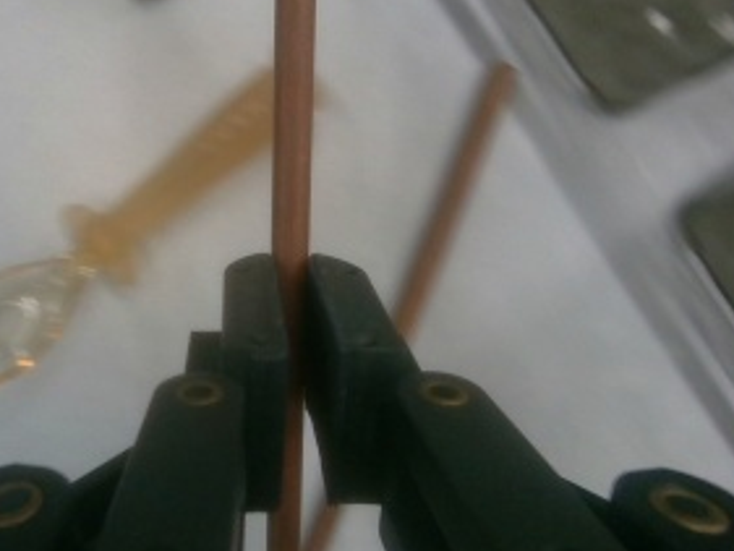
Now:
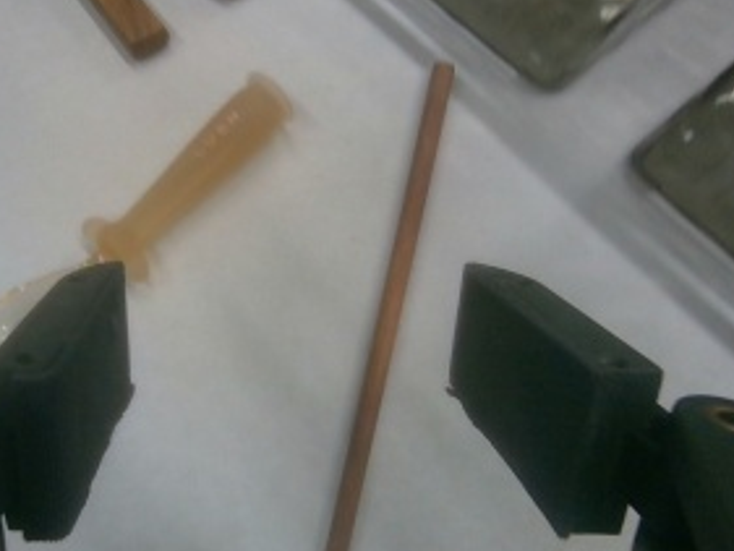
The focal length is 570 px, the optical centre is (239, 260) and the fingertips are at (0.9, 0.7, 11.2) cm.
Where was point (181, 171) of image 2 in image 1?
[185, 162]
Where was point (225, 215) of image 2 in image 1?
[228, 212]
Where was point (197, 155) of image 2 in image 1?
[205, 148]
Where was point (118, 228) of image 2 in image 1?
[107, 220]
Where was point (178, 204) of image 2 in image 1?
[177, 198]
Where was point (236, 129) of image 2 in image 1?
[254, 121]
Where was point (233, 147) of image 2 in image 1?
[247, 139]
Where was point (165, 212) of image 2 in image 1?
[161, 206]
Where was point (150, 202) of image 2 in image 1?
[145, 194]
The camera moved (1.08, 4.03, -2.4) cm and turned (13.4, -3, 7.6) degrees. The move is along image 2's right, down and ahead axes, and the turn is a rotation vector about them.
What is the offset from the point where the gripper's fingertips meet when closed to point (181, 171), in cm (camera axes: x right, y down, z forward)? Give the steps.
In image 1: (185, 162)
Lens distortion: small
Without the rotation = (185, 162) rotated by (-13.4, 3, -7.6) degrees = (212, 302)
Shift in y = 302 - 171 = 131 px
Pixels from centre = 302 - 260 = 42 px
Depth = (focal length * move down - pixels from centre * move ahead) / shift = (570 * 4.03 - 42 * (-2.4)) / 131 = (2297.1 - (-100.8)) / 131 = 2397.9 / 131 = 18.3 cm
Right of the camera = (x - centre x) * depth / focal length = (181 - 239) * 18.3 / 570 = -1.9 cm
Down from the camera = (y - centre y) * depth / focal length = (171 - 260) * 18.3 / 570 = -2.9 cm
From the fingertips = (right, down, depth) - fingertips = (-1.9, -2.9, 18.3) - (0.9, 0.7, 11.2) = (-2.8, -3.6, 7.1) cm
Between the fingers? no
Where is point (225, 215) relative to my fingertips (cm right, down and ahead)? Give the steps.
In image 1: (228, 212)
Lens distortion: small
Without the rotation = (228, 212) rotated by (-13.4, 3, -7.6) degrees = (261, 346)
Shift in y = 346 - 215 = 131 px
Pixels from centre = 346 - 260 = 86 px
Depth = (focal length * move down - pixels from centre * move ahead) / shift = (570 * 4.03 - 86 * (-2.4)) / 131 = (2297.1 - (-206.4)) / 131 = 2503.5 / 131 = 19.1 cm
Right of the camera = (x - centre x) * depth / focal length = (225 - 239) * 19.1 / 570 = -0.5 cm
Down from the camera = (y - centre y) * depth / focal length = (215 - 260) * 19.1 / 570 = -1.5 cm
From the fingertips = (right, down, depth) - fingertips = (-0.5, -1.5, 19.1) - (0.9, 0.7, 11.2) = (-1.4, -2.2, 7.9) cm
Between the fingers? no
